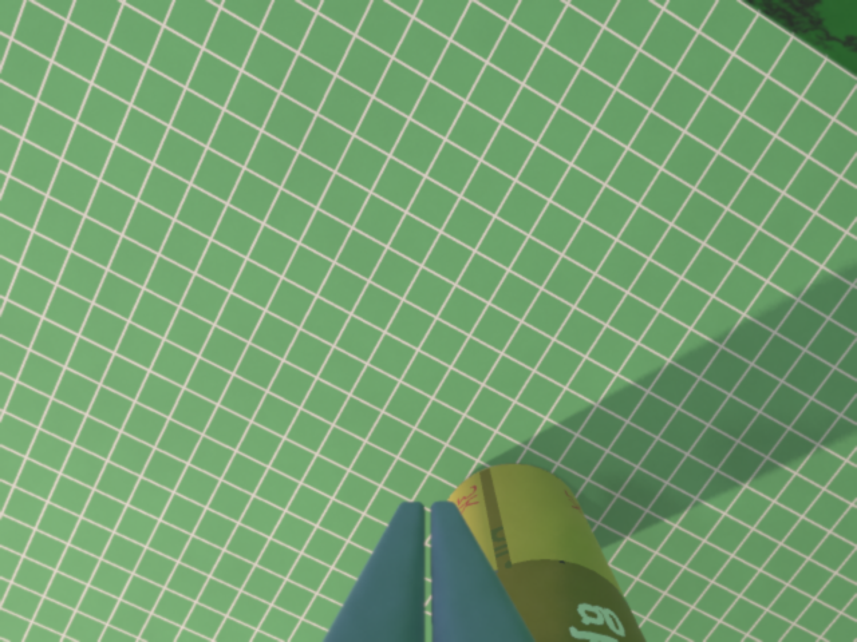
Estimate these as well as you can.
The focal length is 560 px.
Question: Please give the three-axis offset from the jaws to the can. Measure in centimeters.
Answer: Right: 4.0 centimetres / down: 4.8 centimetres / forward: 6.8 centimetres.

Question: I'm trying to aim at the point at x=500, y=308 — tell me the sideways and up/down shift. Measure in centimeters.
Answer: Right: 3.2 centimetres / up: 2.6 centimetres.

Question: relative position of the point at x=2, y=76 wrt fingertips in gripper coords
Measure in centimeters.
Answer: Left: 16.6 centimetres / up: 11.9 centimetres / forward: 13.0 centimetres.

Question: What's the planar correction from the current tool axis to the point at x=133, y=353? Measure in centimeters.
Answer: Left: 12.8 centimetres / up: 0.6 centimetres.

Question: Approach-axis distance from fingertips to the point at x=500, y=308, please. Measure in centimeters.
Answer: 13.4 centimetres.

